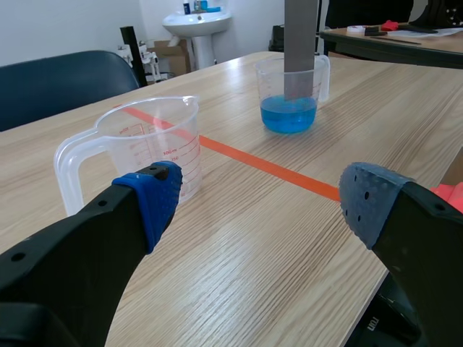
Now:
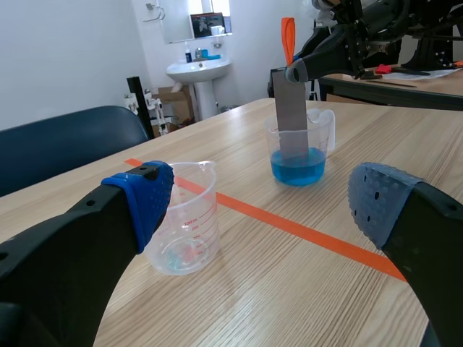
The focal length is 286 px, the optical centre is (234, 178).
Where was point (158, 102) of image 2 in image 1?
[154, 55]
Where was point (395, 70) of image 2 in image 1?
[402, 27]
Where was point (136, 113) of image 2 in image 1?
[130, 65]
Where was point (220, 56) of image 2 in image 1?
[220, 9]
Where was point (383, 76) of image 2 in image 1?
[388, 33]
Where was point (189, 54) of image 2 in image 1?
[187, 5]
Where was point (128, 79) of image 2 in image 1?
[121, 29]
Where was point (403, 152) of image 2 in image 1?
[397, 106]
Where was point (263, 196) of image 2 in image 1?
[251, 142]
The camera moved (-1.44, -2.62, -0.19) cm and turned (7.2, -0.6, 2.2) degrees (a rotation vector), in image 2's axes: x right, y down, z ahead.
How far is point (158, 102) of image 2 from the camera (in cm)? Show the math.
In image 1: (154, 55)
Lens distortion: small
Without the rotation = (154, 55) rotated by (-7.2, 0.6, -2.2) degrees = (157, 99)
Parallax in y = 99 − 102 = -3 px, too small to triangulate
Depth ≈ 219.8 cm
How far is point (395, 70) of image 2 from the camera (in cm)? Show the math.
In image 1: (402, 27)
Lens distortion: small
Without the rotation = (402, 27) rotated by (-7.2, 0.6, -2.2) degrees = (391, 64)
Parallax in y = 64 − 70 = -6 px, too small to triangulate
Depth ≈ 106.1 cm
